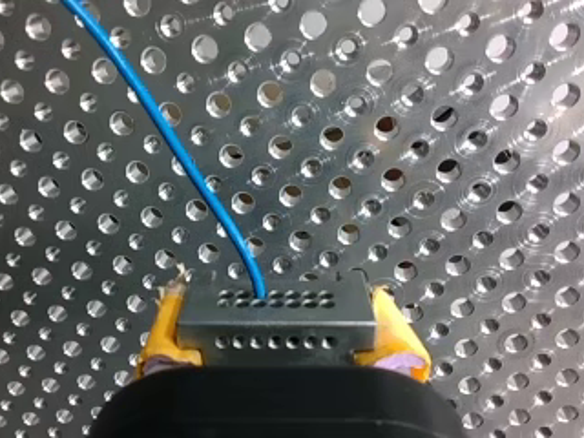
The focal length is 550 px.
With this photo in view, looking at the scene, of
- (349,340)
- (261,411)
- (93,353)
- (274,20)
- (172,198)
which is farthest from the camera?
(93,353)

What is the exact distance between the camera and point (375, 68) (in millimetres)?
197

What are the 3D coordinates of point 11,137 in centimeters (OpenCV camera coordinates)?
(-11.4, -3.3, 22.1)

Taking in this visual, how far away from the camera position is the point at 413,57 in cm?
19.5

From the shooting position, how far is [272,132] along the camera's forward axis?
8.25 inches

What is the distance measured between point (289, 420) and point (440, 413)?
2.3 cm

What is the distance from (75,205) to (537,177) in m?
0.18

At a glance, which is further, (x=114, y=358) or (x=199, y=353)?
(x=114, y=358)

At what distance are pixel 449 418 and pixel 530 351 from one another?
174mm

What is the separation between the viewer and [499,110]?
0.20 metres

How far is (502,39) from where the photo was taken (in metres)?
0.19

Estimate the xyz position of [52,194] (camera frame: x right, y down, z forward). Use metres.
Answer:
(-0.102, -0.010, 0.231)

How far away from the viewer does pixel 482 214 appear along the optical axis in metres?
0.21

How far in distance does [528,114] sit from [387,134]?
0.158ft

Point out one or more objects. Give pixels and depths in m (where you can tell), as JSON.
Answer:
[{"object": "grey connector", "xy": [280, 331], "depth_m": 0.112}, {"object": "blue cable", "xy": [177, 148]}]

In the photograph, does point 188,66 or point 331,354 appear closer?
point 331,354

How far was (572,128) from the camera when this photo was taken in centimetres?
19.9

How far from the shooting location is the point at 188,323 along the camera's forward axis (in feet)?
0.37
